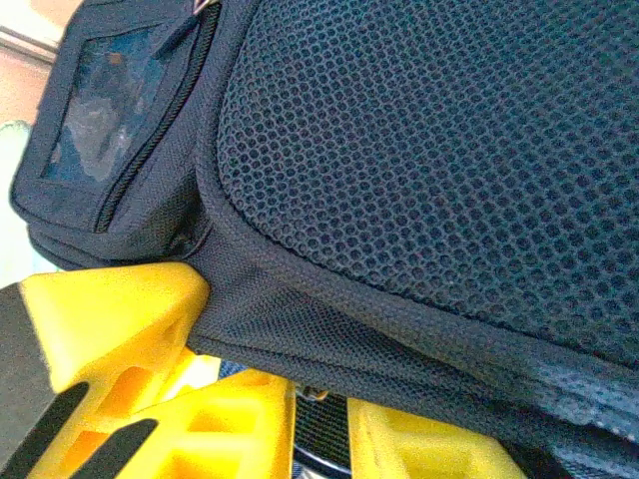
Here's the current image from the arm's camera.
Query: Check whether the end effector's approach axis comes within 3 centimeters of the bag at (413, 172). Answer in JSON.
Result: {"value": false}
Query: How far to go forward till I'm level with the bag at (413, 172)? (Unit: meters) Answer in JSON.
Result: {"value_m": 0.005}
